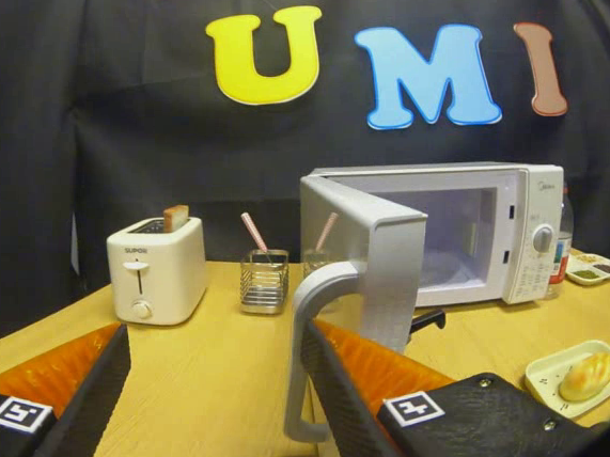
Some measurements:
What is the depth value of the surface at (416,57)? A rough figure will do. 738 millimeters
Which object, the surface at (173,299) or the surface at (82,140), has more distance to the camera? the surface at (82,140)
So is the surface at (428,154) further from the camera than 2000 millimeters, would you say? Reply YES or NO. NO
